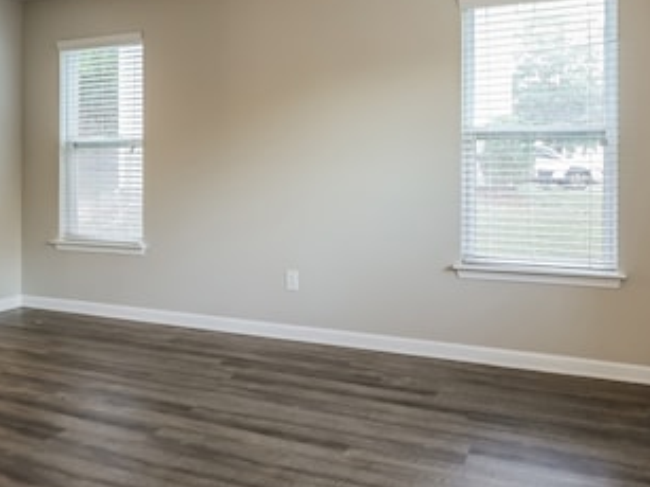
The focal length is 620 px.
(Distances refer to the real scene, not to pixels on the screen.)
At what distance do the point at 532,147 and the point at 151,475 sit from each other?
2.61 meters

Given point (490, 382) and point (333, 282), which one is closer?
point (490, 382)

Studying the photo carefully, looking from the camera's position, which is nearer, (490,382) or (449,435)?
(449,435)

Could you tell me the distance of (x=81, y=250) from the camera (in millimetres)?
4963

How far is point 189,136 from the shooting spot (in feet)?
14.6

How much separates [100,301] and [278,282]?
1628 mm

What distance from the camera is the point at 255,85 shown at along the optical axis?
13.8ft

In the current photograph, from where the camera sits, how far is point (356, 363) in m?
3.83

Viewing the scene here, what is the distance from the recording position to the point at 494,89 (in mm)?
3597

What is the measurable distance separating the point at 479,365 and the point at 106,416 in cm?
212

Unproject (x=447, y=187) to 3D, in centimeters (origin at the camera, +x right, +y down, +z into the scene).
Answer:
(74, -36, 376)

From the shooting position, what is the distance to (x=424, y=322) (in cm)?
394

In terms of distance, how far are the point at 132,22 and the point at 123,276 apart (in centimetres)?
198

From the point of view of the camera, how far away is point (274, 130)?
418 cm

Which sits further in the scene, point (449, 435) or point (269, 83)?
point (269, 83)

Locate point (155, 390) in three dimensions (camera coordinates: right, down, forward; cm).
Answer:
(-91, 77, 333)

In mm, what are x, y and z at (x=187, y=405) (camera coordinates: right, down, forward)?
(-694, 793, 3135)

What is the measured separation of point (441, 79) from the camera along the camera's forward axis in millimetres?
3694

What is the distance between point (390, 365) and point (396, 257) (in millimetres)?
660

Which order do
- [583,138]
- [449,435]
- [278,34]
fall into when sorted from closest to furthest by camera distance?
[449,435]
[583,138]
[278,34]

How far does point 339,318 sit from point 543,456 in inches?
69.0

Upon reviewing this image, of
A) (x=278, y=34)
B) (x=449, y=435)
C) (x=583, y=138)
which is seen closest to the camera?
(x=449, y=435)

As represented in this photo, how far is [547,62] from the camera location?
3467mm
